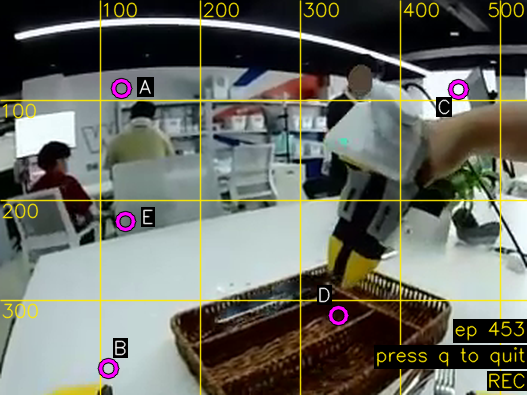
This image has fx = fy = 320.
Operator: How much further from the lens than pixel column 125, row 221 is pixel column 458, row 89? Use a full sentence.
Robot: The additional distance from the camera to pixel column 458, row 89, beyond pixel column 125, row 221, is 3.22 m.
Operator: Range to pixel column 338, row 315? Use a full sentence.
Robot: By my estimate, pixel column 338, row 315 is 0.47 m from the camera.
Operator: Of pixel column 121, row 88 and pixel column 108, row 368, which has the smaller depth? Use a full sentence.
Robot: Measured from the camera, the closer of pixel column 121, row 88 and pixel column 108, row 368 is pixel column 108, row 368.
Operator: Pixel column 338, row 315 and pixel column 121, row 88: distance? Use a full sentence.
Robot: From pixel column 338, row 315 to pixel column 121, row 88 it is 4.62 m.
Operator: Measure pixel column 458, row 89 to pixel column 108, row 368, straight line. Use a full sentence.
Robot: Taking depth into account, pixel column 458, row 89 and pixel column 108, row 368 are 5.73 m apart.
